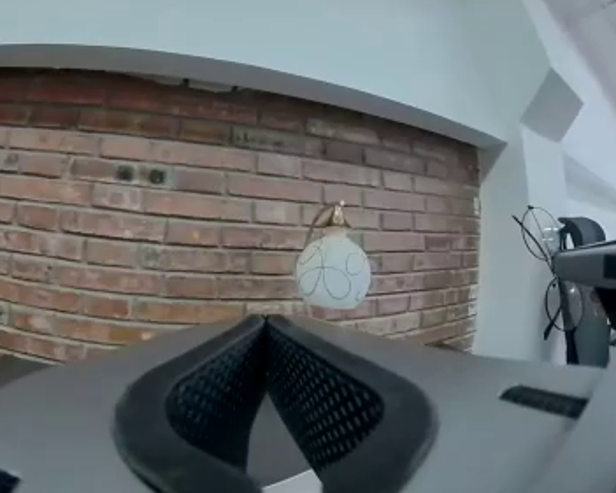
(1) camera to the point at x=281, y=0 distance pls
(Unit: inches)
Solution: 16.7 inches.
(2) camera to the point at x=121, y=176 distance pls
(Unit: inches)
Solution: 18.0 inches.
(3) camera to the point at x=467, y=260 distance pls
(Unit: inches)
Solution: 35.2 inches.
